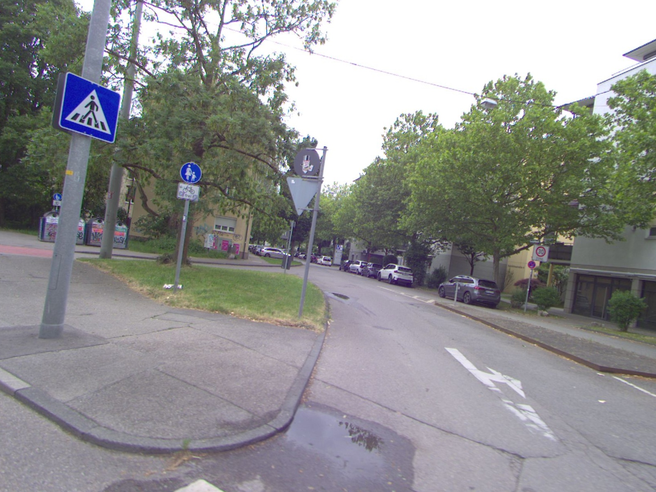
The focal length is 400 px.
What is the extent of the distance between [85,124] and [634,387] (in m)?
8.99

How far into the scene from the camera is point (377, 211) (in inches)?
1404

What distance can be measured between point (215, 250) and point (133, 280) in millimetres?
20571

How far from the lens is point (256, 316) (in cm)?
789

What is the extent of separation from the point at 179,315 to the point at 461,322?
9.19 m

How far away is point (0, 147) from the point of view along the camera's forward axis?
28509mm

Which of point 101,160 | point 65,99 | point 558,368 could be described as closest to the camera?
point 65,99

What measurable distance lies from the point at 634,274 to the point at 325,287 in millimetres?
17409

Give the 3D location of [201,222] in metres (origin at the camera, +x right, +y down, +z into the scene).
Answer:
(-10.92, -1.92, 35.81)

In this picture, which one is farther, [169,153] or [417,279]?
[417,279]

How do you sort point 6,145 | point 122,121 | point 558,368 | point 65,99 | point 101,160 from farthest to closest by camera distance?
1. point 6,145
2. point 101,160
3. point 558,368
4. point 122,121
5. point 65,99

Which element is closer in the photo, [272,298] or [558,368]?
[558,368]

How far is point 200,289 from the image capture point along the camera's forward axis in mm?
10044

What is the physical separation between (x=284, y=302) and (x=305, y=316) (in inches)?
70.7

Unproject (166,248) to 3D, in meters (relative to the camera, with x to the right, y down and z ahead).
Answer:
(-11.35, 0.21, 29.16)

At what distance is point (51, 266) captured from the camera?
41.0 feet

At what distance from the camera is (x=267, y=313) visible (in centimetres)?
830

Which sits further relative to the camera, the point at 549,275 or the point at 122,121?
the point at 549,275

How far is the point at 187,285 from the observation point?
407 inches

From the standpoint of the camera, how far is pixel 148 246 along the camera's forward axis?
30.1 m

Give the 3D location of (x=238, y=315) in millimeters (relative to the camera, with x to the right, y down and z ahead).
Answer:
(-1700, 1276, 7744)

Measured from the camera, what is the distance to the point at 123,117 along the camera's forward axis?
5.31m

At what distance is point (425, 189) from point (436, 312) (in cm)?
1240
